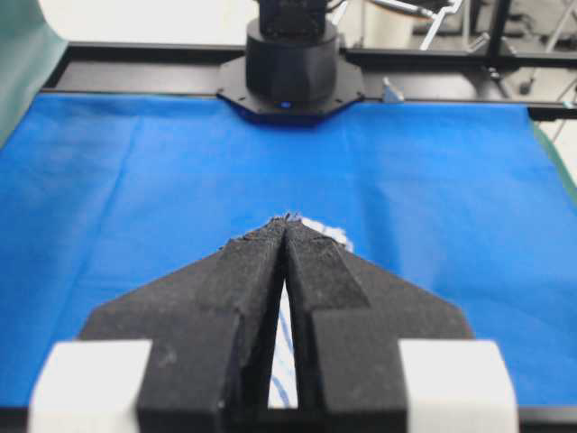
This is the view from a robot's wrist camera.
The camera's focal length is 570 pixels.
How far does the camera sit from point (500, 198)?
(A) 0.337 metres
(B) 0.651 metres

(B)

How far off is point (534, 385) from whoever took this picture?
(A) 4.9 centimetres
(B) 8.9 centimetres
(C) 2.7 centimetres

(B)

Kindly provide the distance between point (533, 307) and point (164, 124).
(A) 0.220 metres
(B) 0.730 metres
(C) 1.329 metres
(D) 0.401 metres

(B)

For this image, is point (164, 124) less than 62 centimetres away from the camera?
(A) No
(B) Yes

(A)

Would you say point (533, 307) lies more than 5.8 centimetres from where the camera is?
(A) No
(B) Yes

(B)

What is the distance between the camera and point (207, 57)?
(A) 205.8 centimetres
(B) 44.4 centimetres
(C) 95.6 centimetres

(C)

